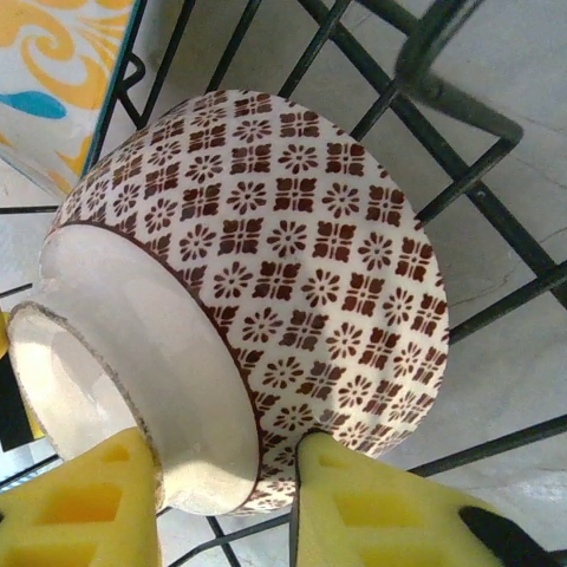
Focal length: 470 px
left-right and up-down from the gripper axis to the brown-flowered ceramic bowl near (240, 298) = Right: 0.2 centimetres / up: 3.5 centimetres
the dish rack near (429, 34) offset above or below gripper aim (wrist camera) = Up: 7.4 centimetres
fingertip-to-dish rack lateral offset = Right: 1.7 centimetres
